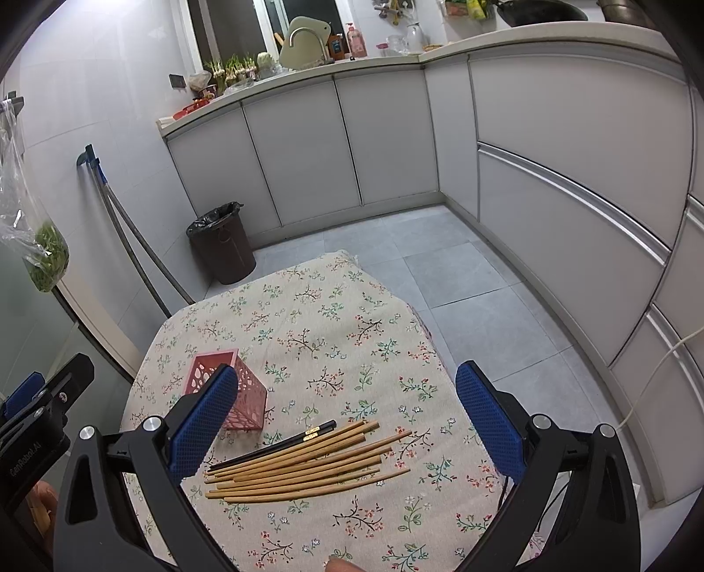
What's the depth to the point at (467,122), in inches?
30.1 in
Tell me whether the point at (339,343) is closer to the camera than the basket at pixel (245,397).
no
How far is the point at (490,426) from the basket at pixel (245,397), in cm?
31.6 cm
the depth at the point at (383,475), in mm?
256 mm
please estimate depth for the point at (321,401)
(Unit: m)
0.355 m
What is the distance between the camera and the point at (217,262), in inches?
42.8 in
